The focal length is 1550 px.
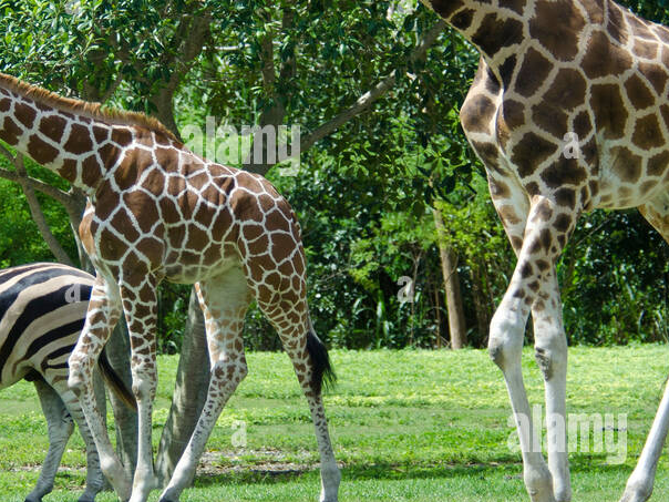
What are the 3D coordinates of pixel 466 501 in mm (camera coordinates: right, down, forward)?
(943, 1791, 11246)

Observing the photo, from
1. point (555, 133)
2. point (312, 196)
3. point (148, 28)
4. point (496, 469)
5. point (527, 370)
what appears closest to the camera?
point (555, 133)

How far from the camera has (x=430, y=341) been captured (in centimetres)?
3045

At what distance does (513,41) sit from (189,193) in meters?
3.44

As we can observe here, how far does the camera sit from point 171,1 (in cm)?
1217

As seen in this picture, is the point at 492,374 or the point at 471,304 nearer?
the point at 492,374

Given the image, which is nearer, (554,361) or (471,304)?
(554,361)

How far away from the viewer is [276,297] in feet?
39.5

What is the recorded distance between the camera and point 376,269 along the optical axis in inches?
1223

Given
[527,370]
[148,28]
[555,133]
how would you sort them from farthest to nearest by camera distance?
[527,370] → [148,28] → [555,133]

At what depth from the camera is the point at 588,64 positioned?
8902mm

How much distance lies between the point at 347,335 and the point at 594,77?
889 inches

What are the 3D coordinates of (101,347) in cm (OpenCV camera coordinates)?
(-175, 72, 1156)

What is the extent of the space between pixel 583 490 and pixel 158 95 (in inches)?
220

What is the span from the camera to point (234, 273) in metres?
12.2

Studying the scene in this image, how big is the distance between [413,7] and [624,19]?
2776mm

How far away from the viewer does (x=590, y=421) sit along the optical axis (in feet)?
53.3

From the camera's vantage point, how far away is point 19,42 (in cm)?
1217

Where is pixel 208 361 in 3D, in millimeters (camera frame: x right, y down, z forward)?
(-1117, 984, 13764)

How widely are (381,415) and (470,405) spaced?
4.81 ft

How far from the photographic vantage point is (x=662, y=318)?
28723 mm

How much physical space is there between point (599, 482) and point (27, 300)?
4.68 meters

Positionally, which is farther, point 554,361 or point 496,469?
point 496,469
